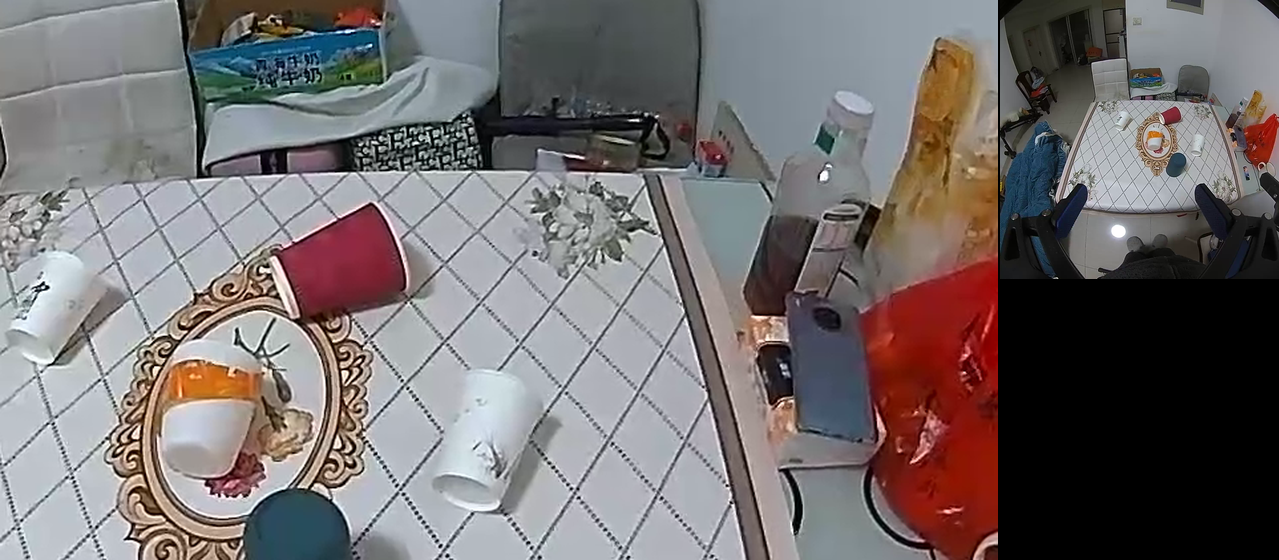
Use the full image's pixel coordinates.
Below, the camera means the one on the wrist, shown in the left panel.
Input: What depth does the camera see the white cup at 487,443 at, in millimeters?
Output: 588
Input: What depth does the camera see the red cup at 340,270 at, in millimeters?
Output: 711
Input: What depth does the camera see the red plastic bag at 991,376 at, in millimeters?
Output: 497
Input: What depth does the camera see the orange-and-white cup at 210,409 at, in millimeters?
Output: 604
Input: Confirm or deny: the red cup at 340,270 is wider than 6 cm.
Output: Yep
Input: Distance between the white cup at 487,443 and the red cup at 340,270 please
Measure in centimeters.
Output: 21.9
